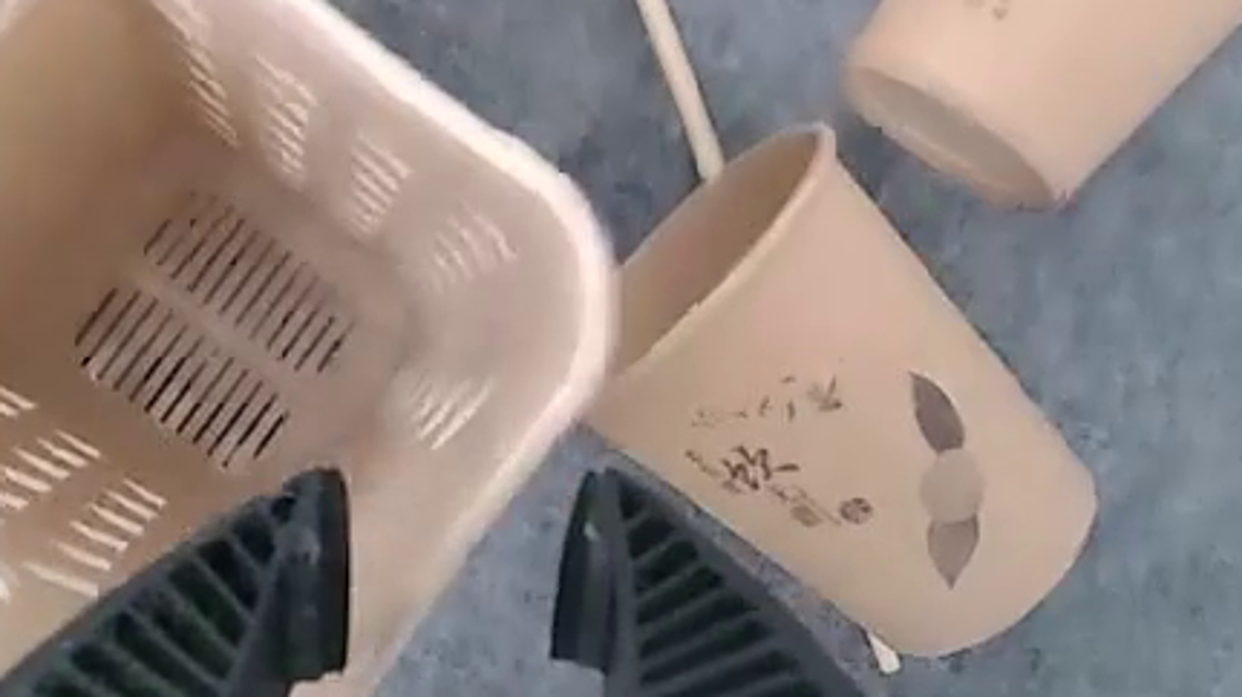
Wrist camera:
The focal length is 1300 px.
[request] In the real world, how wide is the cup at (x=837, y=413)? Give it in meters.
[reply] 0.059 meters
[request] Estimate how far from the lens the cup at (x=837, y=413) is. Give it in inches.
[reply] 8.8 inches
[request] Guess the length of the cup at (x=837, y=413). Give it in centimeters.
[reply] 10.6 centimeters
